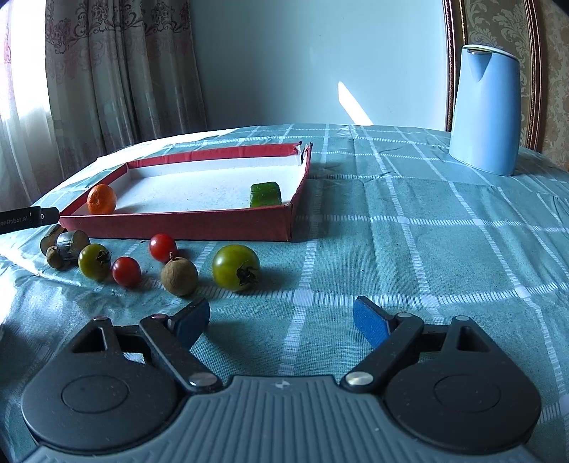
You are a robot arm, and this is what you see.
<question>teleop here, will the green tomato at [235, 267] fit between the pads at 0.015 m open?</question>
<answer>no</answer>
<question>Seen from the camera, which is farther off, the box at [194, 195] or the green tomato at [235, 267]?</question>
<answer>the box</answer>
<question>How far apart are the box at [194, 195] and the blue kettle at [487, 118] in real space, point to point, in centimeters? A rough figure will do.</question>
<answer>48 cm</answer>
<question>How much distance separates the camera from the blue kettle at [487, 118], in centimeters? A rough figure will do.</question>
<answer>32 cm</answer>
